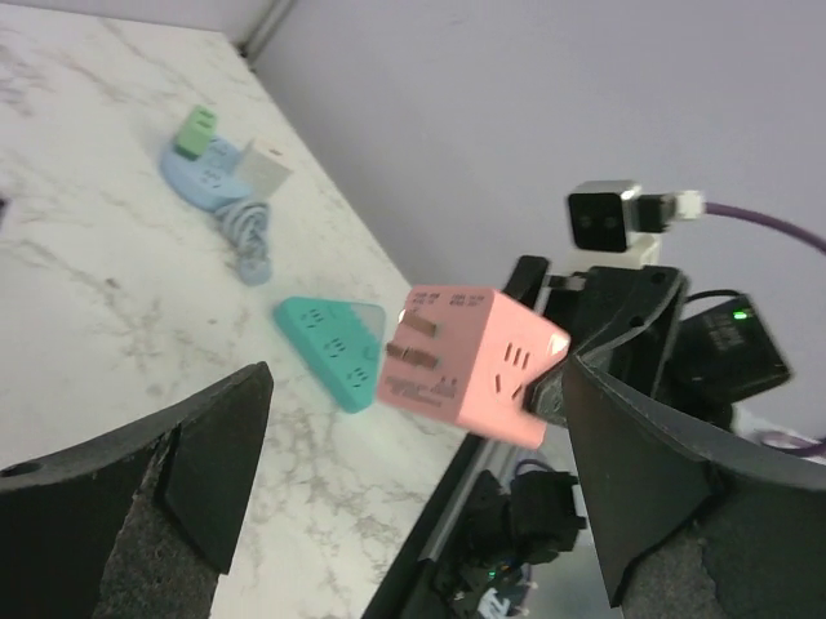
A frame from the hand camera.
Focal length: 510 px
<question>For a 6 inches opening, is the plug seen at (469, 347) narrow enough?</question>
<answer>Yes.</answer>
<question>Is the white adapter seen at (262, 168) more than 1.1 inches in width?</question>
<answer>Yes.</answer>
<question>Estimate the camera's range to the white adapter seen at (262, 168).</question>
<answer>Roughly 22.7 inches.</answer>
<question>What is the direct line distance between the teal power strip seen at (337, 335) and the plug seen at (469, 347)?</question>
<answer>Roughly 15.1 inches.</answer>
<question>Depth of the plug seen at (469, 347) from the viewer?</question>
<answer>Roughly 8.3 inches.</answer>
